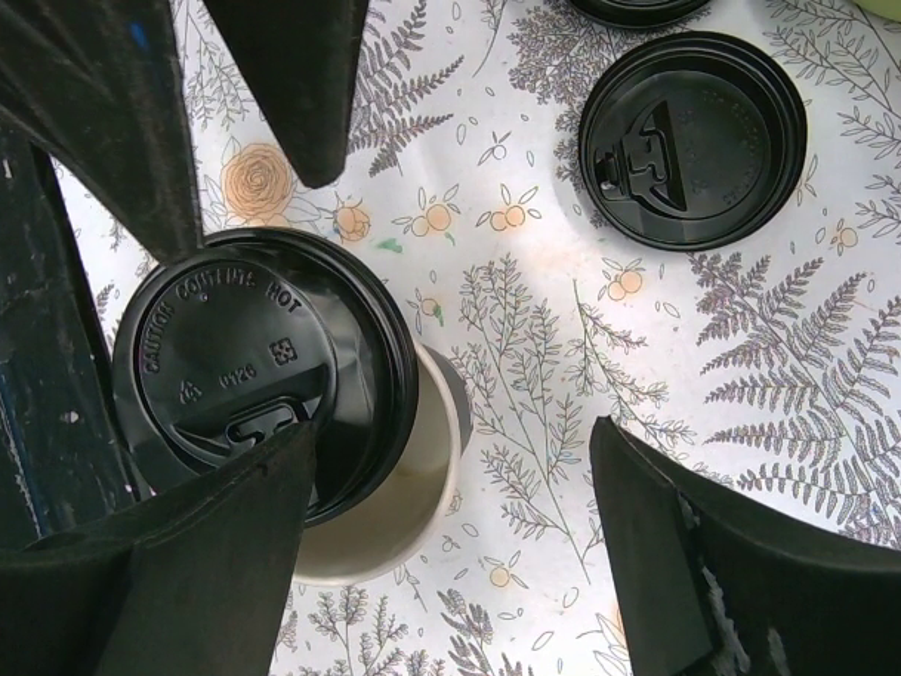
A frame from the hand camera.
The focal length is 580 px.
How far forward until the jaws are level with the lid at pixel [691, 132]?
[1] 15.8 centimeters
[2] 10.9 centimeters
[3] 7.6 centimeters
[1] 15.8 centimeters
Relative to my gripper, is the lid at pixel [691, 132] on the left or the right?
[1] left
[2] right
[2] right
